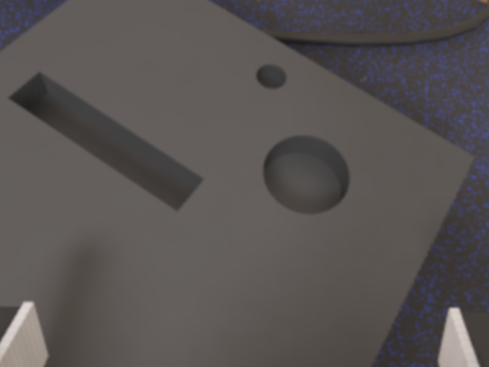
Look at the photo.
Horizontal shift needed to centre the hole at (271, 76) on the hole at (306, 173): 0.041 meters
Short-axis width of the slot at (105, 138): 0.014 meters
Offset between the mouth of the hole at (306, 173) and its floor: 0.013 meters
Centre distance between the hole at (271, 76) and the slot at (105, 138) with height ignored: 0.063 meters
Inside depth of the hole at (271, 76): 0.008 meters
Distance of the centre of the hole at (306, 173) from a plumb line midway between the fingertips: 0.061 meters
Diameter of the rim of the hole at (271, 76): 0.011 meters
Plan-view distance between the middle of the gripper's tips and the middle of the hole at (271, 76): 0.097 meters
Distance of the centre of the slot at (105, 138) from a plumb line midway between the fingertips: 0.080 meters
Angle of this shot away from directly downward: 26 degrees
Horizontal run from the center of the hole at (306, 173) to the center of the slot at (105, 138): 0.068 meters
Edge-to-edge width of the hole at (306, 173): 0.030 meters
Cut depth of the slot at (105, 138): 0.012 meters
